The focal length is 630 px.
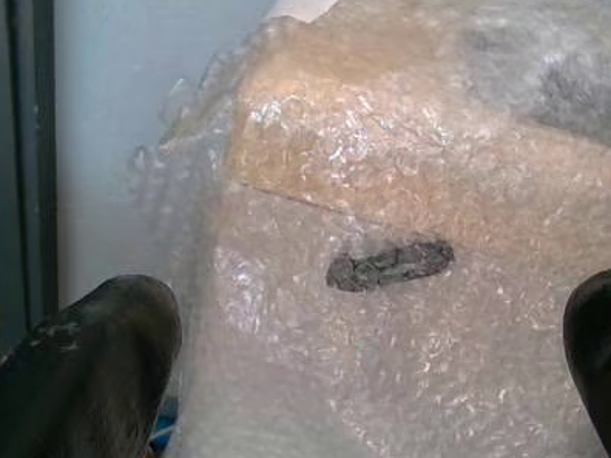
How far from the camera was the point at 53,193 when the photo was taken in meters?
0.894

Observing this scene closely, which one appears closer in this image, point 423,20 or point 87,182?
point 423,20

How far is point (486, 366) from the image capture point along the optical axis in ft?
0.881

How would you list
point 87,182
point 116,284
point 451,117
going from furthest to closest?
point 87,182 > point 451,117 > point 116,284

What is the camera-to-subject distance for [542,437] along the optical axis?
272mm

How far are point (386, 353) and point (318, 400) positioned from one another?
1.66 inches

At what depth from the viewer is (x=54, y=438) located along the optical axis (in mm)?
61

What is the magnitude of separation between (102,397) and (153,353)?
20 mm

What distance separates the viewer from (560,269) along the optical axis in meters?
0.251

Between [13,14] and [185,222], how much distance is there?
0.587m

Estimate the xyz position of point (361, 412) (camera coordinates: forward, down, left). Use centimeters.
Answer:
(28.9, 8.6, -2.7)

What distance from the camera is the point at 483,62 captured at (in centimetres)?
26.2

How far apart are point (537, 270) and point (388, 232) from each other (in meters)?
0.063

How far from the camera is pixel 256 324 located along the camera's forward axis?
11.35 inches

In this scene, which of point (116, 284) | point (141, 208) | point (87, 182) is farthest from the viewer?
point (87, 182)

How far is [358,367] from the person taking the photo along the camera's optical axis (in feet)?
0.925

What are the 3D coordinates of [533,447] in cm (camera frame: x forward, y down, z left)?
(27.4, 9.9, -10.3)

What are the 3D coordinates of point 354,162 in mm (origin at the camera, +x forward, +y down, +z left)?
(259, -27, -20)

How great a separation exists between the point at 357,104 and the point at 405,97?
0.019 meters

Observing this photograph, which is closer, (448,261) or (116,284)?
(116,284)

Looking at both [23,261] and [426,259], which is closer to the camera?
[426,259]

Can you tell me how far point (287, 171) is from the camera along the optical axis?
26.5cm

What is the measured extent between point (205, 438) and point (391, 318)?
0.430 ft
